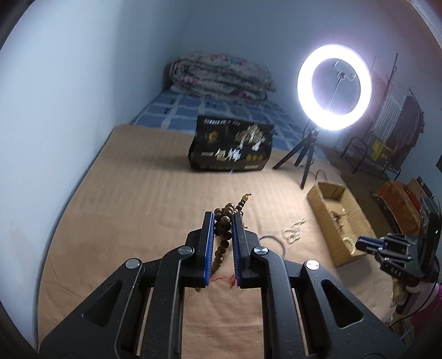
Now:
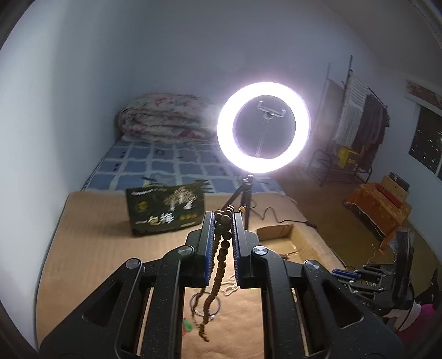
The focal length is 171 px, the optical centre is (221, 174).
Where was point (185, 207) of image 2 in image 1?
[253, 148]
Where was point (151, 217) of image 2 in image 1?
[219, 150]
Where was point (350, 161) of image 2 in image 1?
[382, 156]
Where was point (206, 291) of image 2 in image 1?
[271, 236]
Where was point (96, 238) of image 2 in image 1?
[147, 169]
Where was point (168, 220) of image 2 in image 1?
[235, 157]
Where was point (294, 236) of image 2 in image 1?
[344, 199]
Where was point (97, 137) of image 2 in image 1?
[149, 79]
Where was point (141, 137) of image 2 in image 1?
[191, 89]
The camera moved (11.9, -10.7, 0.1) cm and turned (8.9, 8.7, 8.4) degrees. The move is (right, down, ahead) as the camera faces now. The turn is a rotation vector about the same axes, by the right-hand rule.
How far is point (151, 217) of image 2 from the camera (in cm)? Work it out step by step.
Same point in image 1: (219, 150)
Lens distortion: too large to triangulate
Depth by eye ≈ 44.2 cm
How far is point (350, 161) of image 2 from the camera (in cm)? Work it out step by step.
Same point in image 1: (382, 156)
Lens distortion: too large to triangulate
Depth by eye ≈ 189.6 cm
